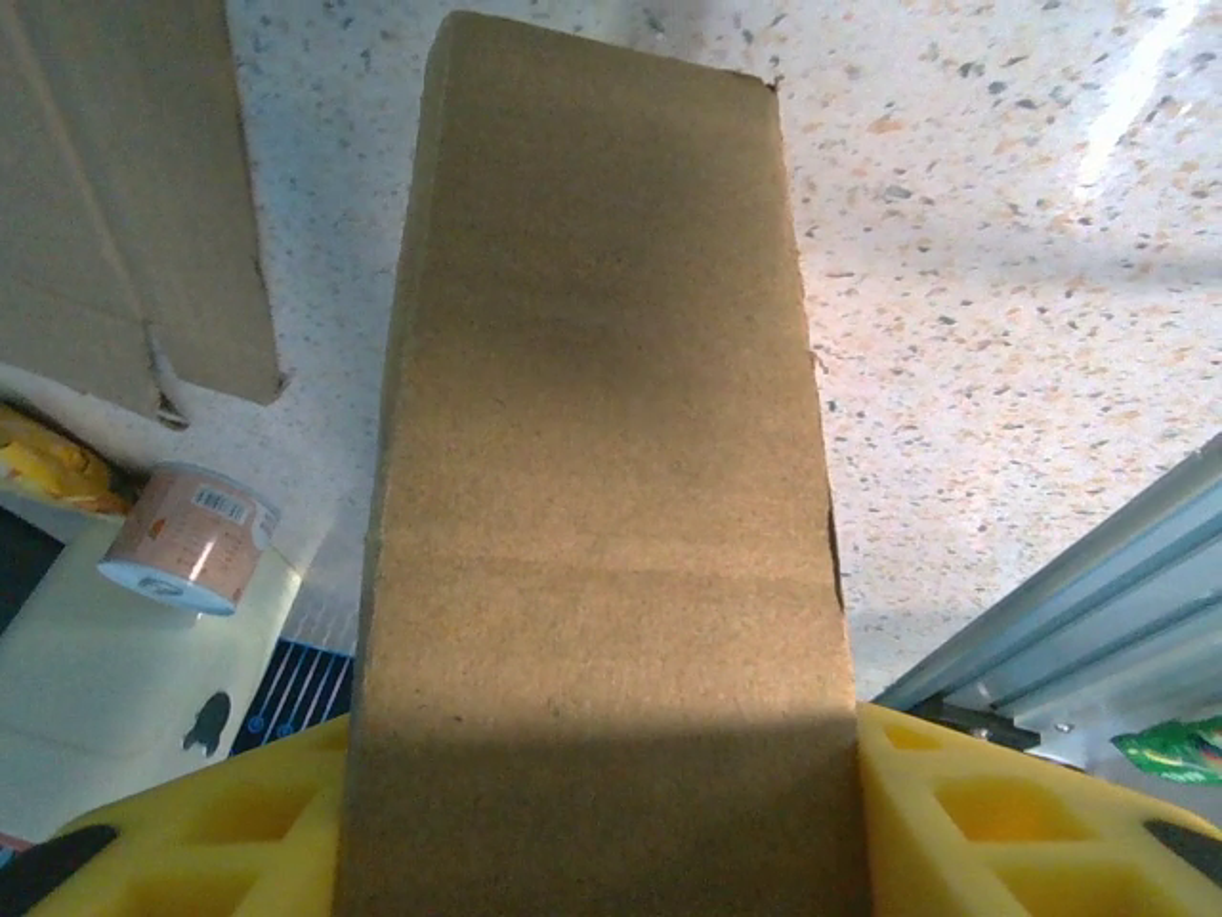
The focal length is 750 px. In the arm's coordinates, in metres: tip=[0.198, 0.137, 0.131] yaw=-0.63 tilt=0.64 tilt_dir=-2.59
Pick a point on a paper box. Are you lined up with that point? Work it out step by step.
Paper box: pixel (602, 480)
Spot straight below the gripper: (781, 130)
Error right in the picture ≈ -0.007 m
Error up in the picture ≈ 0.031 m, after correcting for the viewing angle (in raw pixels, the point is below the landing spot)
Picture right, in the arm's axes = (cos(yaw), sin(yaw)) = (cos(-0.63), sin(-0.63)) = (0.808, -0.589)
Picture up, in the arm's axes = (-sin(yaw), cos(yaw)) = (0.589, 0.808)
Move = error right × picture right + error up × picture up = -0.007 × (0.808, -0.589) + 0.031 × (0.589, 0.808) = (0.013, 0.029) m
Target = tip + move = (0.198, 0.137) + (0.013, 0.029) = (0.211, 0.166) m
Distance to move = √(0.013² + 0.029²) = 0.032 m
Lined up (within 0.02 m)? 0.032 ≥ 0.02, so no
